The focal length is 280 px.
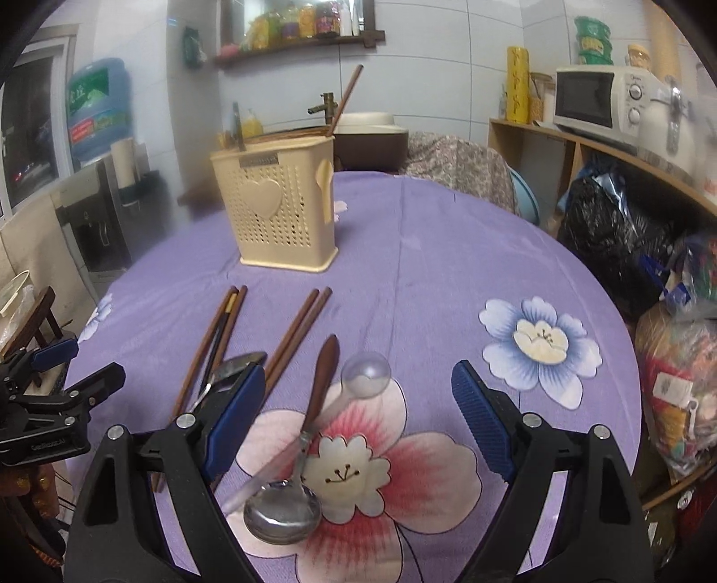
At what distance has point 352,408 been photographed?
7.42 inches

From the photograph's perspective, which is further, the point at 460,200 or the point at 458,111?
the point at 458,111

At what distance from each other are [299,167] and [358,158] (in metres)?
0.553

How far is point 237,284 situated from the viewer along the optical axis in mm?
319

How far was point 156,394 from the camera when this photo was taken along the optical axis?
7.39 inches

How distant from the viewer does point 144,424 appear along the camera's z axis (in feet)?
0.533

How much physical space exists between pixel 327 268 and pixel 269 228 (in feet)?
0.288

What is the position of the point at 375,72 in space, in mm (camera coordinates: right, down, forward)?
(75, -943, 919)

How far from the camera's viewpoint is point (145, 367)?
0.211m

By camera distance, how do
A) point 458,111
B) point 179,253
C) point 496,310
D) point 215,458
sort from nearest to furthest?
point 215,458, point 496,310, point 179,253, point 458,111

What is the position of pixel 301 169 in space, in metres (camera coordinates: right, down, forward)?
(-0.057, -0.121, 0.254)

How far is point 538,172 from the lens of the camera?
3.165 ft

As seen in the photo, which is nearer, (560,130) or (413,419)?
(413,419)

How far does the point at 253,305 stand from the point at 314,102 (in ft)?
3.660

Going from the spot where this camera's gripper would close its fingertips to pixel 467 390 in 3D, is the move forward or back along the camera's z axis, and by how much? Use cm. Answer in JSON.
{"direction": "back", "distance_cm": 3.3}

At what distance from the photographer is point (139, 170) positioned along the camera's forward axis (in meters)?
0.647

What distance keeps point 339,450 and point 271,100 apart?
52.31 inches

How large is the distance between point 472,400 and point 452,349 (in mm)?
143

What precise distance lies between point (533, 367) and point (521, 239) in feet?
0.839

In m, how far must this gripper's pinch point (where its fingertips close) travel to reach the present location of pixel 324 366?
0.087

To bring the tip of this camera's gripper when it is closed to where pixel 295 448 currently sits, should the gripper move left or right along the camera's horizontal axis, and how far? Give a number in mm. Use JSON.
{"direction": "left", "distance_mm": 44}

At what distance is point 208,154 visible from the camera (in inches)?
38.18

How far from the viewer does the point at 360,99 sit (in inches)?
39.38

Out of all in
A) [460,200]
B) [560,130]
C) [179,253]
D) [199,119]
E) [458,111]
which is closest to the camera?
[179,253]

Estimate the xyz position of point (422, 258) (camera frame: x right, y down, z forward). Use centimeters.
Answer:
(8.3, -4.1, 34.6)

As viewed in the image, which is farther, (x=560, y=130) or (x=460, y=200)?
(x=560, y=130)

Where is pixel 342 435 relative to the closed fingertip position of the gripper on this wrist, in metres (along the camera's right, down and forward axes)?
(-0.012, 0.064, 0.042)
